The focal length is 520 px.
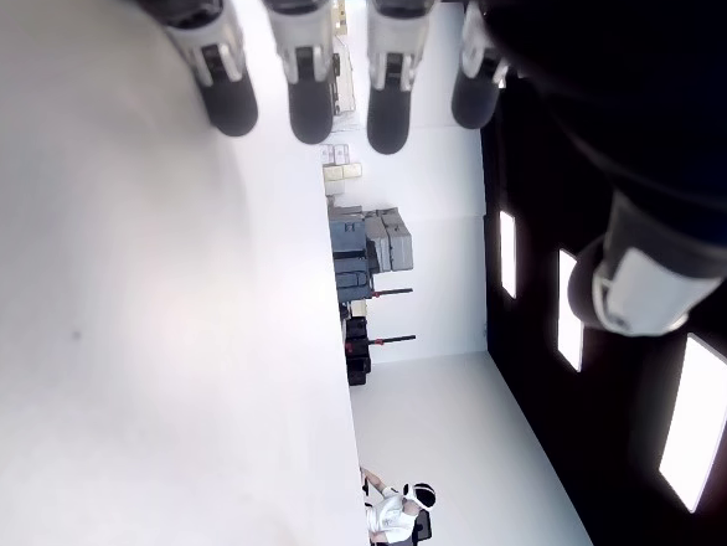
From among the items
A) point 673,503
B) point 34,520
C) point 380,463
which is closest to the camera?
point 34,520

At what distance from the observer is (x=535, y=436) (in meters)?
3.957

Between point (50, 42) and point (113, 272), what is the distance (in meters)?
0.039

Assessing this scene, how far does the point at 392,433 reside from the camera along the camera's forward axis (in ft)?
13.234

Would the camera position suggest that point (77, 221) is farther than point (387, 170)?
No

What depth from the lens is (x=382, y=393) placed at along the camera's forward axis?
175.50 inches

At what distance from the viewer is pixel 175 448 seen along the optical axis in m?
0.091

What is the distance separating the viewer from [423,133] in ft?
14.340

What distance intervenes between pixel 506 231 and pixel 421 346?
1.381m

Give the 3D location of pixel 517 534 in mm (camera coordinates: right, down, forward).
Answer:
(1062, 1789, 3094)

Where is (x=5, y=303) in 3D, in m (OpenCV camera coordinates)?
(-0.042, 0.003, 0.050)

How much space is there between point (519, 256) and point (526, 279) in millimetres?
253

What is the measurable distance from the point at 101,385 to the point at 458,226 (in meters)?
4.675

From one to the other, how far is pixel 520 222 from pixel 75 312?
14.588 feet

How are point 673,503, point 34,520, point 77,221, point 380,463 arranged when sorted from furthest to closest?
point 380,463 > point 673,503 > point 77,221 > point 34,520

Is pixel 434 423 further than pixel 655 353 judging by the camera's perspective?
Yes

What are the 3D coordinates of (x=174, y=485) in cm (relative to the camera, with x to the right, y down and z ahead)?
(-3.6, 4.1, 8.8)

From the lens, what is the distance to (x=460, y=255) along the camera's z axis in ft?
15.466

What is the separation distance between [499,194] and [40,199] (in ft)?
15.364

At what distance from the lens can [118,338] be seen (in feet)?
0.250

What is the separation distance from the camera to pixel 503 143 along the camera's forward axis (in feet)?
14.492

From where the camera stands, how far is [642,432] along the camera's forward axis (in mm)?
2808
